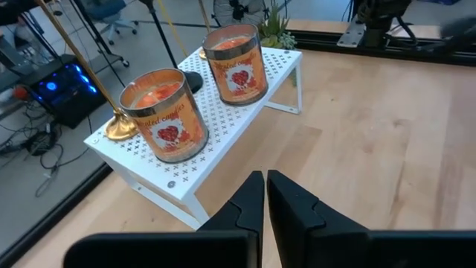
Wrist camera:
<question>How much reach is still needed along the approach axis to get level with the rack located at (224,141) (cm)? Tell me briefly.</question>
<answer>19cm along the approach axis.</answer>
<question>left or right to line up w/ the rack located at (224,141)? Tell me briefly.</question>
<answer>Should be left.</answer>
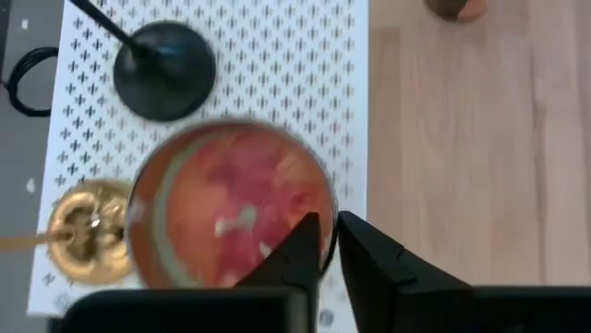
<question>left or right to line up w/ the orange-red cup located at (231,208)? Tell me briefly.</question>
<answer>Should be left.</answer>
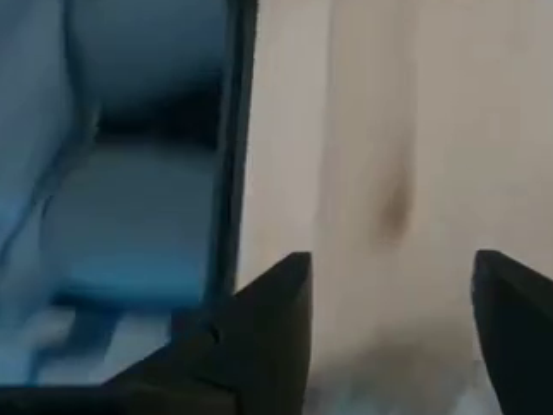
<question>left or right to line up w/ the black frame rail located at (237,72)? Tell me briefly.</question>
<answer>Should be left.</answer>
